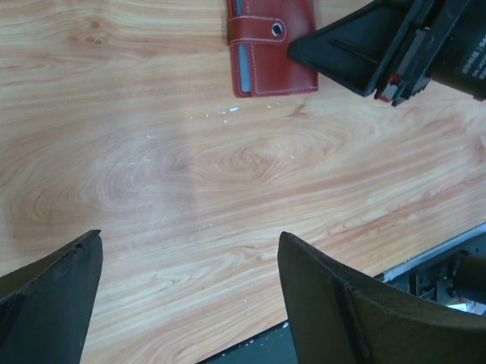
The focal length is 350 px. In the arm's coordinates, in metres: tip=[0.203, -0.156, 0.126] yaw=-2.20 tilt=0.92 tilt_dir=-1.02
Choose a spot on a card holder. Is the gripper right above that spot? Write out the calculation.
Card holder: pixel (272, 44)
Spot straight below the gripper: (115, 209)
Error right in the image ≈ 0.122 m
Error up in the image ≈ 0.135 m
Image right, in the arm's axes = (cos(yaw), sin(yaw)) = (cos(-2.20), sin(-2.20)) = (-0.589, -0.808)
Image up, in the arm's axes = (-sin(yaw), cos(yaw)) = (0.808, -0.589)
Move = error right · image right + error up · image up = 0.122 · (-0.589, -0.808) + 0.135 · (0.808, -0.589) = (0.037, -0.178) m
New position = tip + move = (0.203, -0.156) + (0.037, -0.178) = (0.240, -0.334) m
Distance to move = √(0.037² + (-0.178)²) = 0.182 m
Lined up (within 0.02 m)? 0.182 ≥ 0.02, so no
